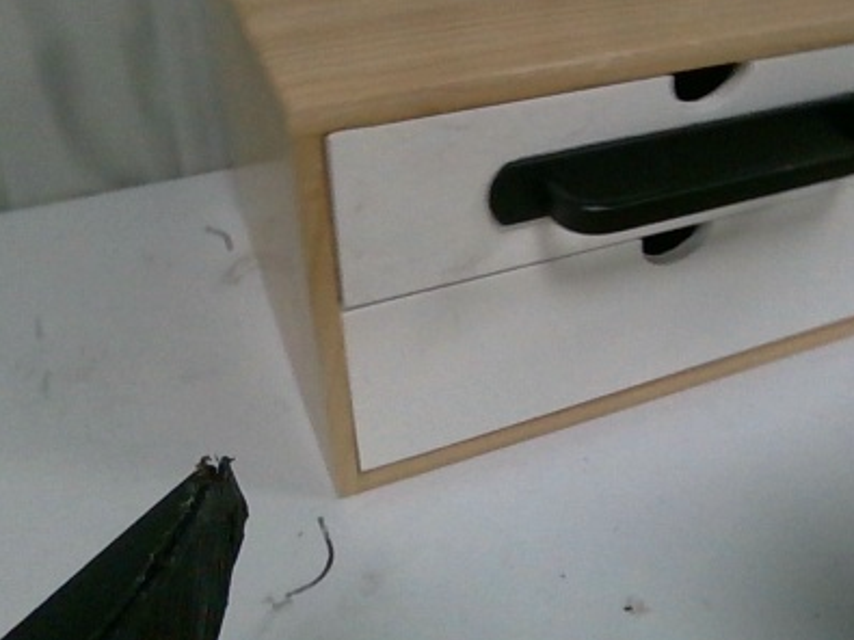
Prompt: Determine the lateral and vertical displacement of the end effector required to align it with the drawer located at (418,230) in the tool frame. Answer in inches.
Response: left by 1.3in and down by 3.2in

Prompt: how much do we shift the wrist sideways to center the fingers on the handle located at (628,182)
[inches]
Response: right by 1.9in

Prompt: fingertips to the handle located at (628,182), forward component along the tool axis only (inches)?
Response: 8.9in

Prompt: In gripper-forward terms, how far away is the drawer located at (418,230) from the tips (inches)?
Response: 8.4in

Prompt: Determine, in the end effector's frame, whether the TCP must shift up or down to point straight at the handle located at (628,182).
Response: down

